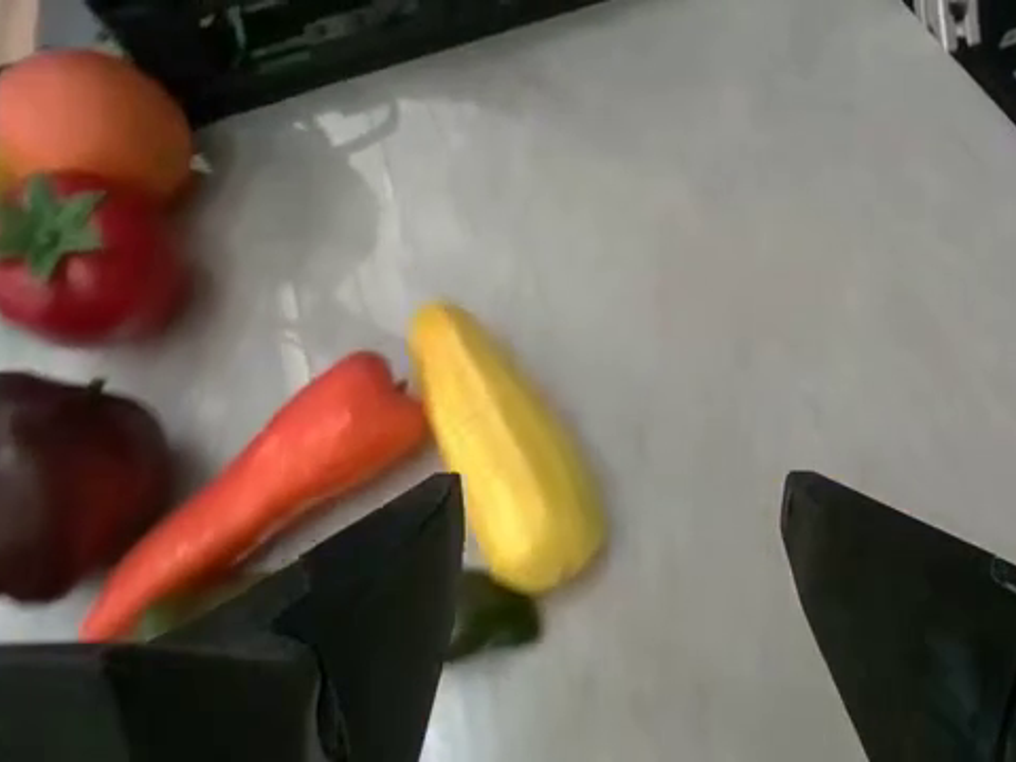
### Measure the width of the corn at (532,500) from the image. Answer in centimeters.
Something like 4.0 centimeters.

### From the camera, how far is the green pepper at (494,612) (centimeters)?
It's about 21.8 centimeters away.

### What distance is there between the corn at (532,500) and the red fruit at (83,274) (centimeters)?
Approximately 18.9 centimeters.

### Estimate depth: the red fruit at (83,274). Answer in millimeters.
252 millimeters or so.

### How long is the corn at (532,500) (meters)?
About 0.109 meters, I think.

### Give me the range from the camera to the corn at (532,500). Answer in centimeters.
The depth is 21.4 centimeters.

